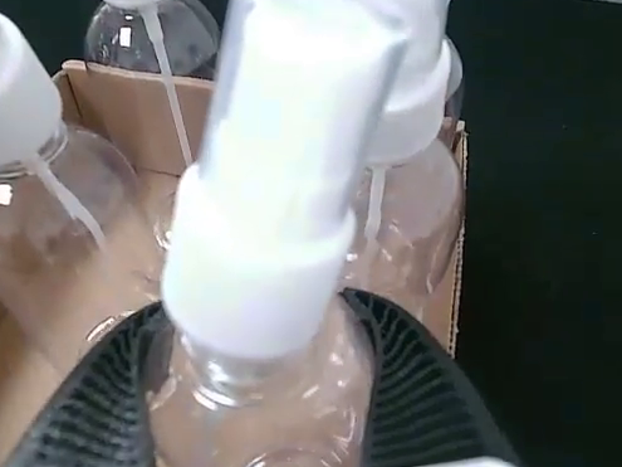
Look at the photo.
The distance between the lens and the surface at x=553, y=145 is 26.7 cm.
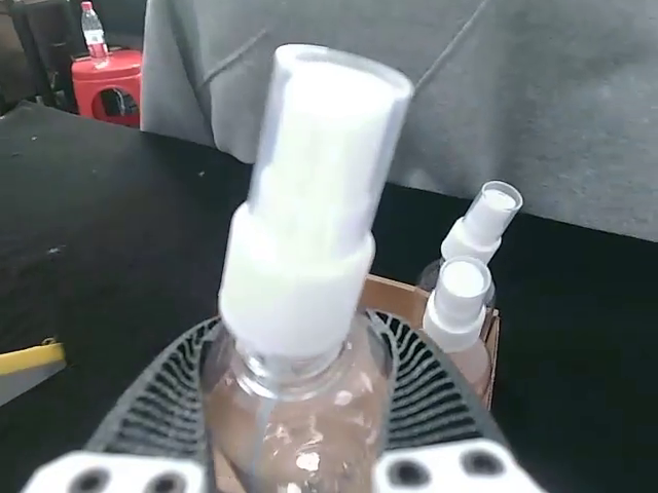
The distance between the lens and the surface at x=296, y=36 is 38.1 cm.
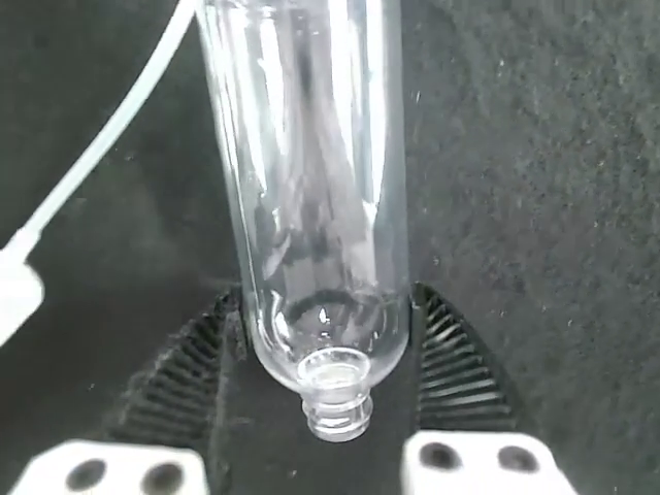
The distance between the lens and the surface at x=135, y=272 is 13.5 cm.
